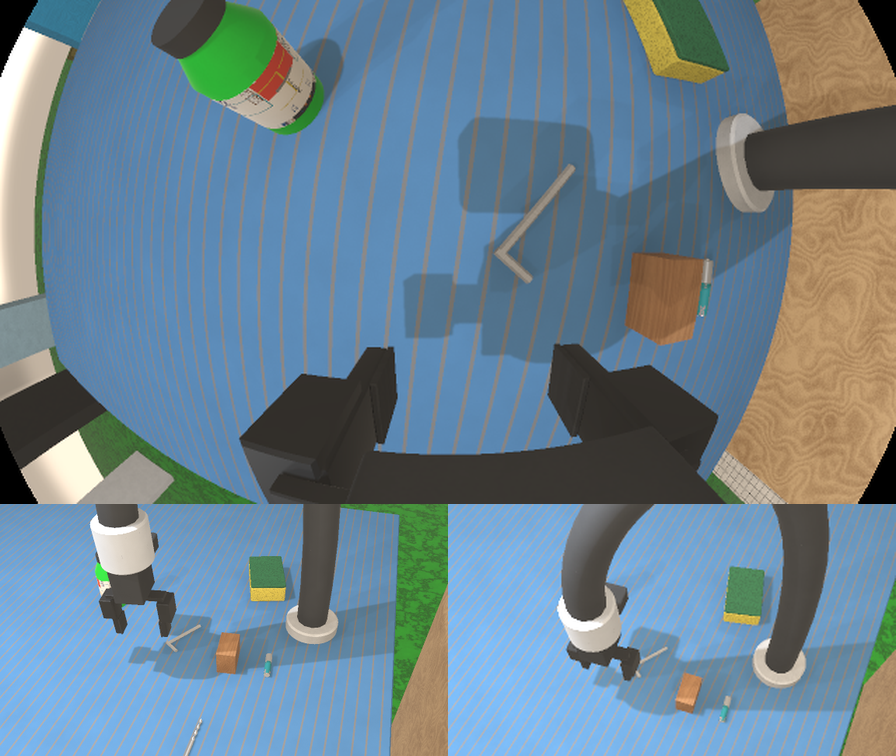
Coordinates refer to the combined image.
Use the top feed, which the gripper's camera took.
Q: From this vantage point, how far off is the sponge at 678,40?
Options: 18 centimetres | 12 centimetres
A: 12 centimetres
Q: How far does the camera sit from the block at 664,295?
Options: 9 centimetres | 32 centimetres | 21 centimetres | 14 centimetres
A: 14 centimetres
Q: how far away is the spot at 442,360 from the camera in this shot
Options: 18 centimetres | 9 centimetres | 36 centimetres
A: 18 centimetres
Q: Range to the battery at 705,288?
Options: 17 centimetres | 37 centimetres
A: 17 centimetres
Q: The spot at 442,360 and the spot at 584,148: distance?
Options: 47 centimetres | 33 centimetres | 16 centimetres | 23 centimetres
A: 16 centimetres
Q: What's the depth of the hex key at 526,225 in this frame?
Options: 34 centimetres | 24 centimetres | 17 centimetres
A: 17 centimetres
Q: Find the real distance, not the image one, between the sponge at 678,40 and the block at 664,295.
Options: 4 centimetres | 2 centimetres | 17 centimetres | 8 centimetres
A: 17 centimetres
